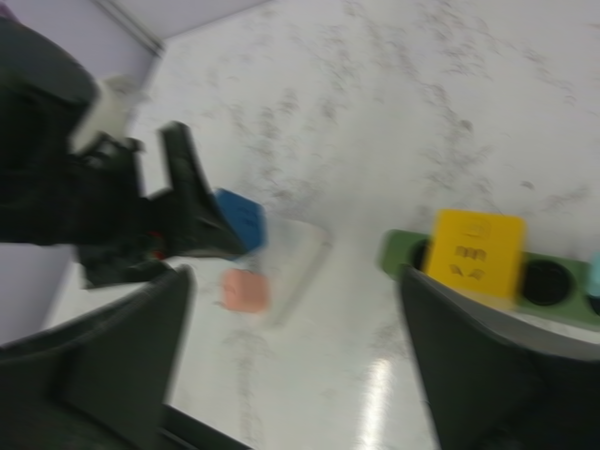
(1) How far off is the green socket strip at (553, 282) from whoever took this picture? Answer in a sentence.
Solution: The distance between the camera and the green socket strip at (553, 282) comes out to 281 mm.
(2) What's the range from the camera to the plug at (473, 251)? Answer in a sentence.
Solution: Along the camera's viewing axis, the plug at (473, 251) is 261 mm out.
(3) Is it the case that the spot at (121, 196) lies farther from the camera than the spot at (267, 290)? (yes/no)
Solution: no
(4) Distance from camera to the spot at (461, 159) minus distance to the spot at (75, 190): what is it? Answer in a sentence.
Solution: The extra depth of the spot at (461, 159) over the spot at (75, 190) is 159 mm.
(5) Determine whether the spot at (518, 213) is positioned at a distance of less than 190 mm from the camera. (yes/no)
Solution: no
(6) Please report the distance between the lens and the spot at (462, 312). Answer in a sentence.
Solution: The spot at (462, 312) has a depth from the camera of 95 mm.
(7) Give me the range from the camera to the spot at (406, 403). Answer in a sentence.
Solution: Judging by eye, the spot at (406, 403) is 330 mm from the camera.
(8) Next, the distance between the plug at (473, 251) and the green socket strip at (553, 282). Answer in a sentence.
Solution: distance from the plug at (473, 251) to the green socket strip at (553, 282) is roughly 79 mm
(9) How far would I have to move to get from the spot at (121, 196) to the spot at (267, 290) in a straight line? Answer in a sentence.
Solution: The spot at (121, 196) and the spot at (267, 290) sit about 198 mm from each other.
